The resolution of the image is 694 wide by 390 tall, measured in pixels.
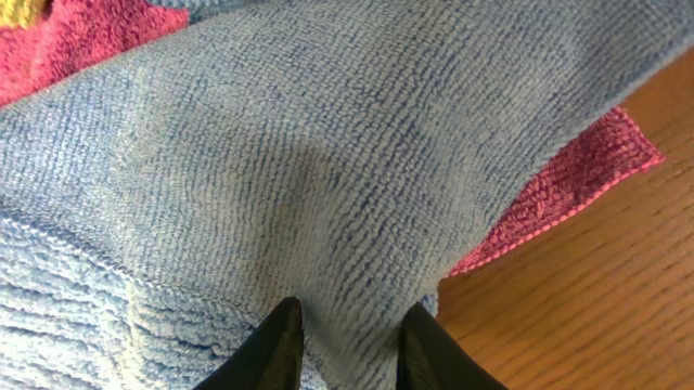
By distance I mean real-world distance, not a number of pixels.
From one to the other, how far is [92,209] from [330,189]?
2.96 inches

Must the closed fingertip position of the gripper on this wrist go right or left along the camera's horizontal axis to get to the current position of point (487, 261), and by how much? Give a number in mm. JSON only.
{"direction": "right", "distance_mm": 45}

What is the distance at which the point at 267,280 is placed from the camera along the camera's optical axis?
0.338ft

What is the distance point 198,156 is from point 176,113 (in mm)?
15

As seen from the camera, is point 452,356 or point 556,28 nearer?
point 452,356

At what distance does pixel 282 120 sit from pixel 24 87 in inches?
3.48

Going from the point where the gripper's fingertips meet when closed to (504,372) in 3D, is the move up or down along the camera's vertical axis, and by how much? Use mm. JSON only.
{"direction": "down", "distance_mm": 24}

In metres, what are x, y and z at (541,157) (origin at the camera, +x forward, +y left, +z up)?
(0.102, -0.057, 0.010)

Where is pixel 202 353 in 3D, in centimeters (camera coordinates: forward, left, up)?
(10.7, 4.3, -4.9)

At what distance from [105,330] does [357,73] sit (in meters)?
0.111

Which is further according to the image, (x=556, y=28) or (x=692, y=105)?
(x=692, y=105)

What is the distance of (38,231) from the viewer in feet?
0.355

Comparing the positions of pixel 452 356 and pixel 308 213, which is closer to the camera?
pixel 452 356

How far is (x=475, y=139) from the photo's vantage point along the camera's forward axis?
95mm

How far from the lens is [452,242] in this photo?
9.6cm

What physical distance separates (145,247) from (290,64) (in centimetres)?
7.0

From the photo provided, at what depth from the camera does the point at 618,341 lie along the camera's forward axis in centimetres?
11.3

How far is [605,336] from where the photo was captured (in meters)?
0.113

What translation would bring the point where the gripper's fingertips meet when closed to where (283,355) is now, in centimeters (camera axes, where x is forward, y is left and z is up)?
(-2.2, 1.2, 0.1)

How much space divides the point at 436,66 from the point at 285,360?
0.261ft

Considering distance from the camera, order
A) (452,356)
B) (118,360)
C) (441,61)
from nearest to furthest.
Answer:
(452,356) < (441,61) < (118,360)

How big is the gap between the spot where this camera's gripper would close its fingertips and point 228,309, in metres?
0.037

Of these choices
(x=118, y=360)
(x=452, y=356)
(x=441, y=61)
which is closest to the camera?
(x=452, y=356)

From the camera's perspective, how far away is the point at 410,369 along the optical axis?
0.061m

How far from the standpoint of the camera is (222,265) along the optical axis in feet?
0.344

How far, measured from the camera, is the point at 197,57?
0.104m

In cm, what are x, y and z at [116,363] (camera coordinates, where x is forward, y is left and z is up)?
(11.2, 7.3, -5.5)
